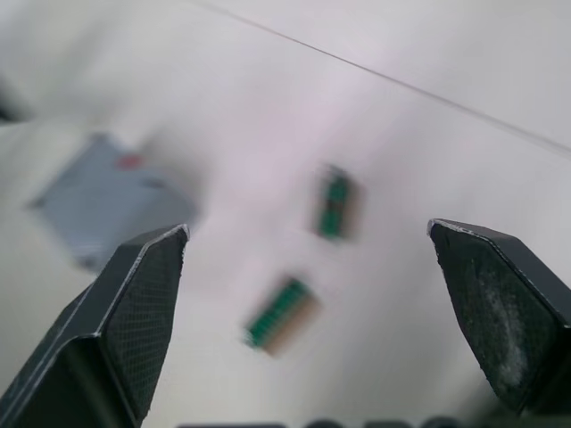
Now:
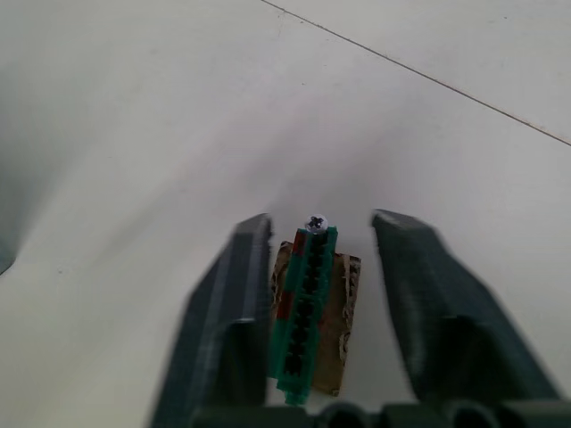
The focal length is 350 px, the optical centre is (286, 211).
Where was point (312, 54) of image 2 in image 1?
[327, 70]
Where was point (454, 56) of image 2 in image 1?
[411, 58]
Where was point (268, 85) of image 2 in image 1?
[303, 94]
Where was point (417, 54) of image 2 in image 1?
[389, 61]
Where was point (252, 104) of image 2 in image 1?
[296, 107]
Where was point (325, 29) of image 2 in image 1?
[334, 51]
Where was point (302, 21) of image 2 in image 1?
[319, 48]
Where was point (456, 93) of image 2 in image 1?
[410, 83]
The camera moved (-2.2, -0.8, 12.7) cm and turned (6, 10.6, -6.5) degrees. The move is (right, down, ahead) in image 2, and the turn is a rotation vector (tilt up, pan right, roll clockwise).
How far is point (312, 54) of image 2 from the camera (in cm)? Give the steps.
Same point in image 1: (327, 70)
Lens distortion: small
Corrected for the turn = (327, 70) rotated by (-6, -10.6, 6.5) degrees = (275, 114)
Disparity in y = 114 − 54 = 60 px
Pixels from centre = 114 − 211 = -97 px
Depth = (focal length × move down − pixels from centre × move ahead) ÷ disparity = (350 × (-0.8) − (-97) × 12.7) ÷ 60 = (-280 − (-1231.9)) ÷ 60 = 951.9 ÷ 60 = 15.9 cm
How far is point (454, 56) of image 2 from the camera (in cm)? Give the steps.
Same point in image 1: (411, 58)
Lens distortion: small
Corrected for the turn = (411, 58) rotated by (-6, -10.6, 6.5) degrees = (352, 116)
Disparity in x = 352 − 454 = -102 px
Pixels from centre = 352 − 286 = 66 px
Depth = (focal length × move right − pixels from centre × move ahead) ÷ disparity = (350 × (-2.2) − 66 × 12.7) ÷ (-102) = (-770 − 838.2) ÷ (-102) = -1608.2 ÷ (-102) = 15.8 cm
